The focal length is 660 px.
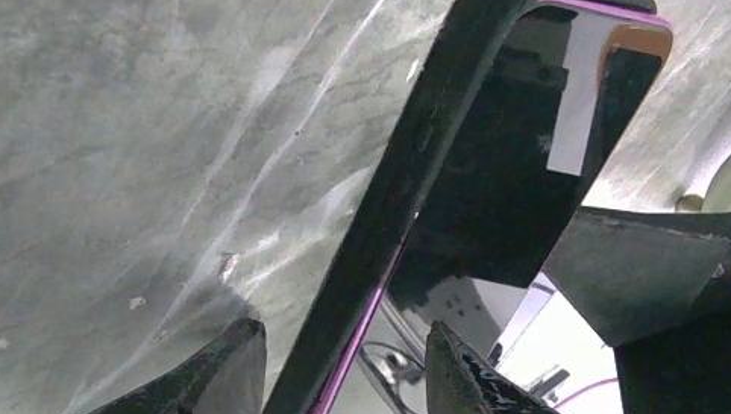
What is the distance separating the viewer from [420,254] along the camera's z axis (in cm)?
15.6

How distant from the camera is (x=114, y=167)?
92mm

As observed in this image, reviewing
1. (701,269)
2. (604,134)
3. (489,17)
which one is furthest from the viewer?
(701,269)

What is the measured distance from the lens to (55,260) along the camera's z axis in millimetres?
95

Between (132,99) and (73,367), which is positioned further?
(73,367)

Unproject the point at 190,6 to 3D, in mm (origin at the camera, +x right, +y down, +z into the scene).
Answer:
(-22, -25, 85)

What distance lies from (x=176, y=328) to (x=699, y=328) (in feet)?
0.60

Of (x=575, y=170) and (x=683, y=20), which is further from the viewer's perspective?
(x=683, y=20)

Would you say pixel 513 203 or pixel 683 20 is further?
pixel 683 20

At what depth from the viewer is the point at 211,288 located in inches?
5.04

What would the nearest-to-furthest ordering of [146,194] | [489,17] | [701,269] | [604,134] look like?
1. [146,194]
2. [489,17]
3. [604,134]
4. [701,269]

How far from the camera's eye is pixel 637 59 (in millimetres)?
150

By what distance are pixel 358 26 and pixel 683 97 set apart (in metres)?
0.24

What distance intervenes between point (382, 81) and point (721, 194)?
0.37 metres

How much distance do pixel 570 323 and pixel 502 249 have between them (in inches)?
15.04

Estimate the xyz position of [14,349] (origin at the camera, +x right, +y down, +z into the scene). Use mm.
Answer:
(-55, 22, 100)

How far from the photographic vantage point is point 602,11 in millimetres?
137

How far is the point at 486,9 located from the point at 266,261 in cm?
6.6

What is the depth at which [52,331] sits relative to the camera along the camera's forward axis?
10.4 cm

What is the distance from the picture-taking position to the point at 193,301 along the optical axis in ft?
0.41

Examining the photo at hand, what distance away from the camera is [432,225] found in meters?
0.15

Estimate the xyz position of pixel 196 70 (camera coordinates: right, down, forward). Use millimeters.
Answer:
(-23, -19, 92)
